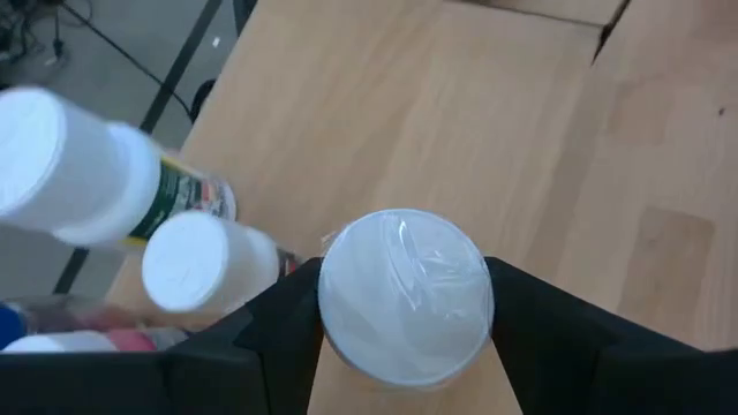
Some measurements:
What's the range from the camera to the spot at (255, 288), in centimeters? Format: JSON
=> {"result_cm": 13}
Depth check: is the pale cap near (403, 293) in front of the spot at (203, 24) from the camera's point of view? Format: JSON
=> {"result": true}
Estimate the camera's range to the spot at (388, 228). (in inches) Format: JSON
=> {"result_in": 4}
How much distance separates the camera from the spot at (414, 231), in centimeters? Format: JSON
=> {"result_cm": 10}
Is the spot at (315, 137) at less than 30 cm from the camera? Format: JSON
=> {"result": true}
